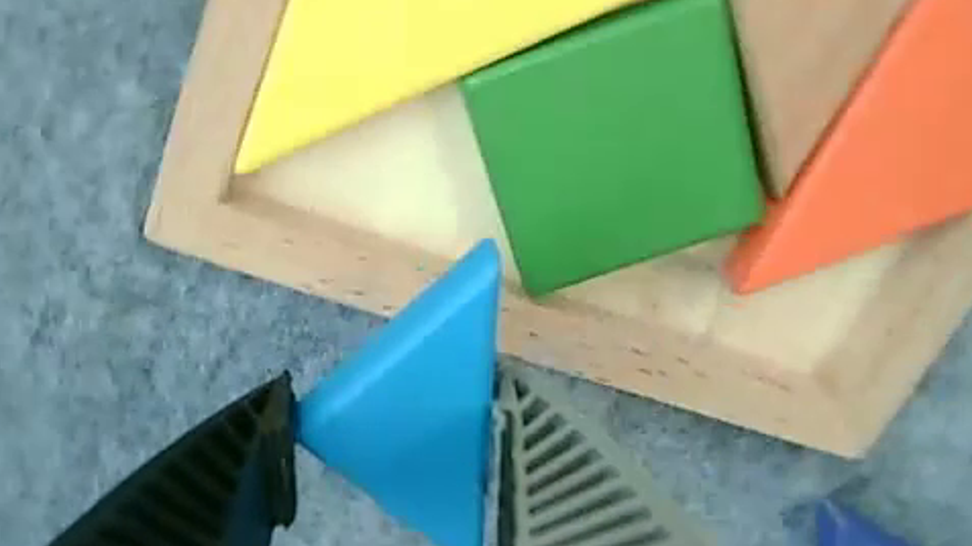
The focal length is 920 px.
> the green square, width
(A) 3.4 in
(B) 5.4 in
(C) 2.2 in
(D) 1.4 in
(D)
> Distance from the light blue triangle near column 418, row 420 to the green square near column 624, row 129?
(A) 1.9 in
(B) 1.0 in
(A)
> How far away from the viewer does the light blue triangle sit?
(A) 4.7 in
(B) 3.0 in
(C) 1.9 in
(A)
